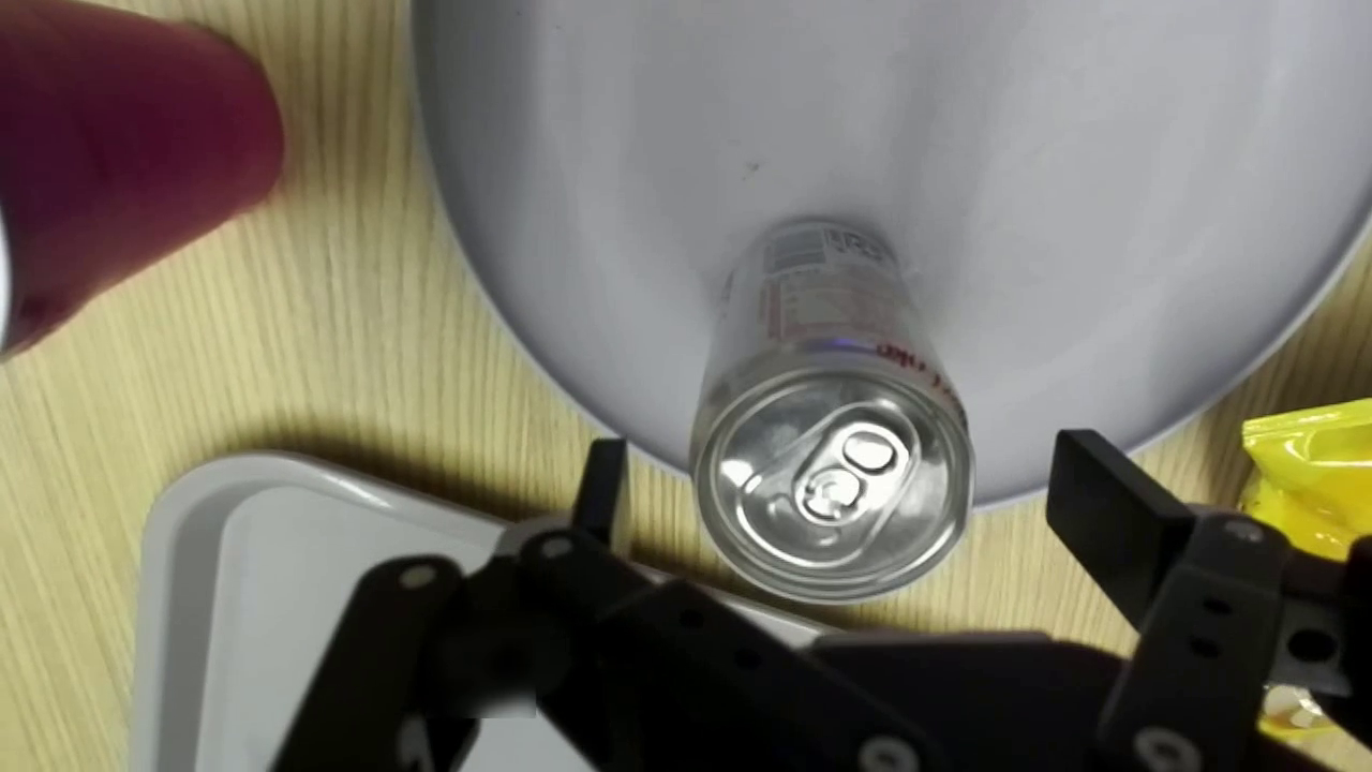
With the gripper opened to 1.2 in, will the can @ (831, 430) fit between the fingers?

nope

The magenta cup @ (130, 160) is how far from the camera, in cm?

16.4 cm

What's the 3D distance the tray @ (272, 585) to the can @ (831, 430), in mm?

244 mm

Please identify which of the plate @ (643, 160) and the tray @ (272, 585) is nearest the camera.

the plate

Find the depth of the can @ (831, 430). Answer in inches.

5.7 in

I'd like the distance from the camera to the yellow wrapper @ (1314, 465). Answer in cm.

21.8 cm

